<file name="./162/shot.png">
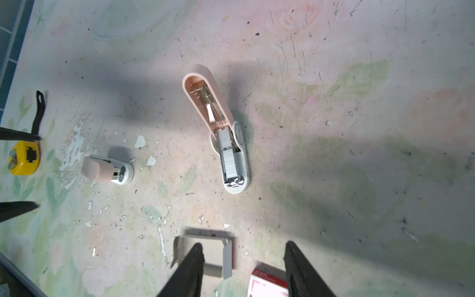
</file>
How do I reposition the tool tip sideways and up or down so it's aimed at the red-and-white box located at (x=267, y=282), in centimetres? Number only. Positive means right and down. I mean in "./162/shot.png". 2.3, 6.6
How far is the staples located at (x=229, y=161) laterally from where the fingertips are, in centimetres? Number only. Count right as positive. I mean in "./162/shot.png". -1.0
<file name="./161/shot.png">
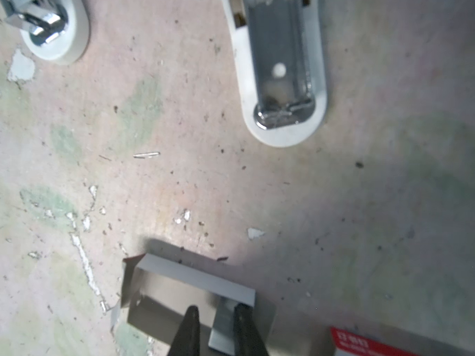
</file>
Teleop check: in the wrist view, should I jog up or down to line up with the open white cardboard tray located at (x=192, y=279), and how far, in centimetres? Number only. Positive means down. -0.9
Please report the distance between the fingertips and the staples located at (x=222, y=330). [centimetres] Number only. 0.6
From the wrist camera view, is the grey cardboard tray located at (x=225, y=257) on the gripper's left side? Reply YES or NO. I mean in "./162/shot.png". YES
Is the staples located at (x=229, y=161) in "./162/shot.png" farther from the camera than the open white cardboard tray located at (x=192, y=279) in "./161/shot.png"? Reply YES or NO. YES
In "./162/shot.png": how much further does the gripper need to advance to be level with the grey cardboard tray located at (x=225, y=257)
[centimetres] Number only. 3.8
